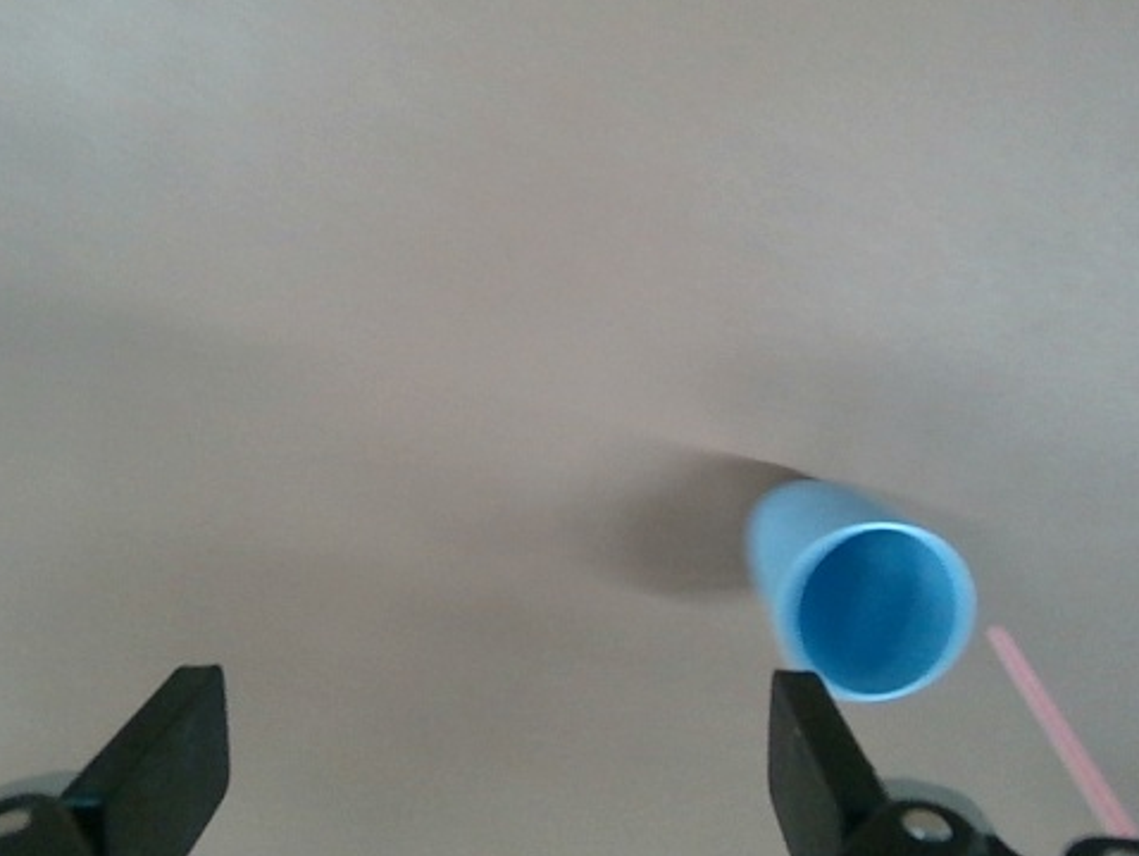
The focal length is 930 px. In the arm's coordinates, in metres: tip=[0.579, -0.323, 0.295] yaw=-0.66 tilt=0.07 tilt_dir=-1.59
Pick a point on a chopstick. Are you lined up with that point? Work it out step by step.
Chopstick: pixel (1061, 730)
Going straight down, the gripper lands at: (510, 418)
Offset right in the image ≈ 0.286 m
Offset up in the image ≈ -0.174 m
Image right, in the arm's axes = (cos(yaw), sin(yaw)) = (cos(-0.66), sin(-0.66)) = (0.790, -0.613)
Image up, in the arm's axes = (-sin(yaw), cos(yaw)) = (0.613, 0.790)
Move = offset right × image right + offset up × image up = 0.286 × (0.790, -0.613) + (-0.174) × (0.613, 0.790) = (0.119, -0.313) m
Target = tip + move = (0.579, -0.323) + (0.119, -0.313) = (0.698, -0.636) m
Distance to move = √(0.119² + (-0.313)²) = 0.335 m
Lined up (within 0.02 m)? 0.335 ≥ 0.02, so no
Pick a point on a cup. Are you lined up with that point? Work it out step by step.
Cup: pixel (870, 592)
Going straight down, the gripper lands at: (510, 418)
Offset right in the image ≈ 0.165 m
Offset up in the image ≈ -0.077 m
Image right, in the arm's axes = (cos(yaw), sin(yaw)) = (cos(-0.66), sin(-0.66)) = (0.790, -0.613)
Image up, in the arm's axes = (-sin(yaw), cos(yaw)) = (0.613, 0.790)
Move = offset right × image right + offset up × image up = 0.165 × (0.790, -0.613) + (-0.077) × (0.613, 0.790) = (0.083, -0.162) m
Target = tip + move = (0.579, -0.323) + (0.083, -0.162) = (0.662, -0.485) m
Distance to move = √(0.083² + (-0.162)²) = 0.182 m
Lined up (within 0.02 m)? 0.182 ≥ 0.02, so no
